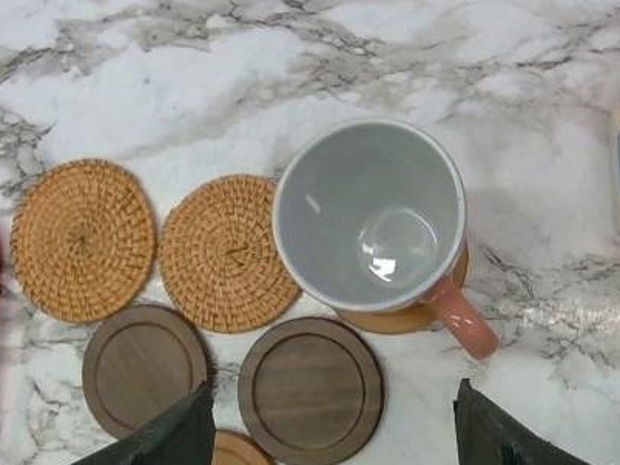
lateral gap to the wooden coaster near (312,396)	Left 0.8 inches.
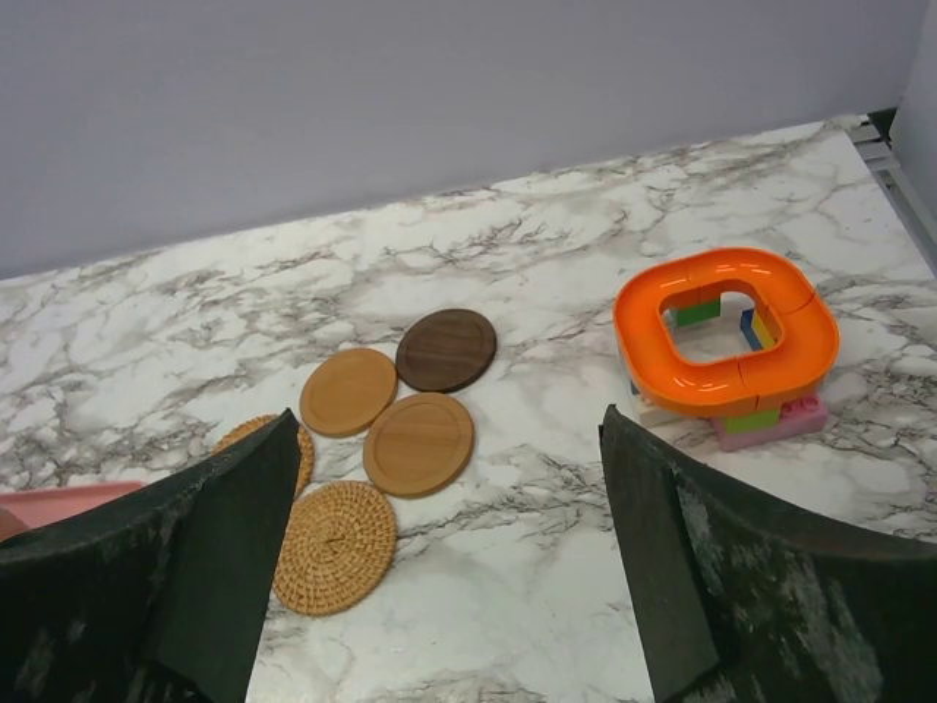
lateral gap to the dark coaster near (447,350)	Left 0.5 inches.
